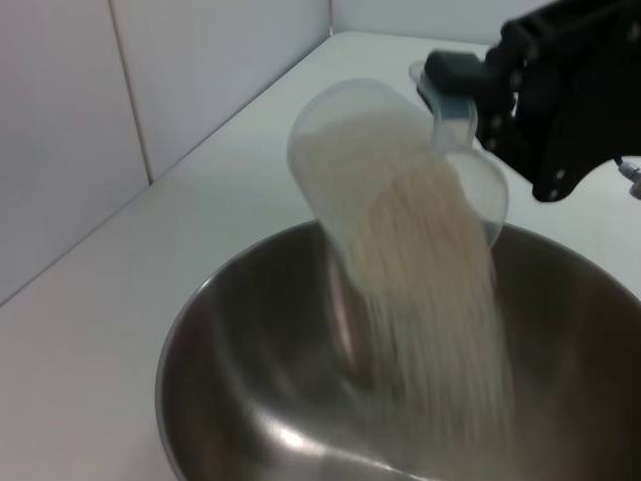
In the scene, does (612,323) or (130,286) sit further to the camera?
(130,286)

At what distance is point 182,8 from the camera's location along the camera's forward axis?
1.891ft

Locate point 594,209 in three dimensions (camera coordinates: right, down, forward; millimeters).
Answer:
(207, -24, 523)

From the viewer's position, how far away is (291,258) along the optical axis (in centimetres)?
37.2

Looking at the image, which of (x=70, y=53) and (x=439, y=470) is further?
(x=70, y=53)

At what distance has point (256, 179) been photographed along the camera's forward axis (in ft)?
1.914

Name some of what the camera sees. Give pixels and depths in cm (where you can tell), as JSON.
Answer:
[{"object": "falling rice", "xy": [430, 292]}, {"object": "tipped cup", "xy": [352, 145]}, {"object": "bowl", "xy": [188, 345], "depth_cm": 31.8}]

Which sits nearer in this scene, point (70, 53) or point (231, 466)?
point (231, 466)

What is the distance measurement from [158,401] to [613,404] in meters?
0.206

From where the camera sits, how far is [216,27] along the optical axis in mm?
627

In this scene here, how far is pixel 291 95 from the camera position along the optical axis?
71.2 centimetres

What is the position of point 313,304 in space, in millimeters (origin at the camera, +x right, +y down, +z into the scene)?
(-4, 36, 385)

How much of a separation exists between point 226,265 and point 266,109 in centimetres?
37.2

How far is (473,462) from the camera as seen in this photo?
34.8 centimetres

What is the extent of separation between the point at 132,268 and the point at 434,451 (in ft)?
0.837

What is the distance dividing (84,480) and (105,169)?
0.255m

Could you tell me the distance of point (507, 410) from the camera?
1.205 feet

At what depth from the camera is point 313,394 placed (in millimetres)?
381
